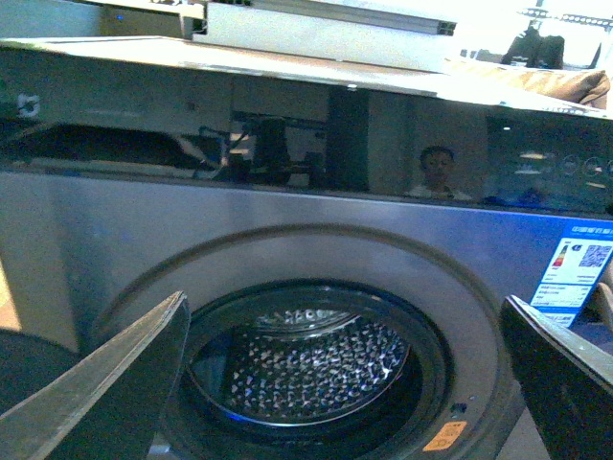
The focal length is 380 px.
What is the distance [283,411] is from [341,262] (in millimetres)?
428

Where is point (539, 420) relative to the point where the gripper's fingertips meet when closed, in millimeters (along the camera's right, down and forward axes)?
(42, 23, -18)

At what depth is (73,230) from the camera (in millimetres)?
301

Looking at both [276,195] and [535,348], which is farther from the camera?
[276,195]

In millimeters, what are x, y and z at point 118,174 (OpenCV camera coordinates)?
(-139, -45, 282)

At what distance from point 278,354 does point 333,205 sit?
0.57 metres

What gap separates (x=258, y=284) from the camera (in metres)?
0.34

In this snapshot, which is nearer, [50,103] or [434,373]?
[50,103]

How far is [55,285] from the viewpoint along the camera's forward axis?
32.6 cm

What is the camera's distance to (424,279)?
0.36 m

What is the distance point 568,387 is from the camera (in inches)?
3.00

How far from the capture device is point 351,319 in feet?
2.43

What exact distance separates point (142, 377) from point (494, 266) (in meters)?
0.35

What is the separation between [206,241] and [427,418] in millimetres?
367

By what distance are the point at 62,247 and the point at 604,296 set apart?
515 millimetres

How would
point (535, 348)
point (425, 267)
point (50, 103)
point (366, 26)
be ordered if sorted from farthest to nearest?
point (366, 26)
point (425, 267)
point (50, 103)
point (535, 348)

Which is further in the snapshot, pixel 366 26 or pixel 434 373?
pixel 366 26

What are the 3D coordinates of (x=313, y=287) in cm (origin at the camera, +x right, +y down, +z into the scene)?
(0.7, 4.7, 35.1)

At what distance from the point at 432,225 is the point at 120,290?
0.27 metres

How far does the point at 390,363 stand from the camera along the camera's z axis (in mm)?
615

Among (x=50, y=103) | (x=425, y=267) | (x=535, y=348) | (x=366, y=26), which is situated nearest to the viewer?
(x=535, y=348)

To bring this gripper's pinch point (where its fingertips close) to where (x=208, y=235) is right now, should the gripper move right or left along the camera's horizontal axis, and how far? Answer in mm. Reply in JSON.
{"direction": "left", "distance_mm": 89}

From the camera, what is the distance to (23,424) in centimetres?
5.9

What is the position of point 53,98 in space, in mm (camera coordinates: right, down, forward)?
(-171, -93, 256)

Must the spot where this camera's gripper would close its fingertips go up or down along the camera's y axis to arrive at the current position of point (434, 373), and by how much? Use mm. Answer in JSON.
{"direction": "down", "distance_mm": 139}

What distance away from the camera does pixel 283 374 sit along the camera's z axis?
754 mm

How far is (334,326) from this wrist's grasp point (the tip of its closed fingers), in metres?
0.75
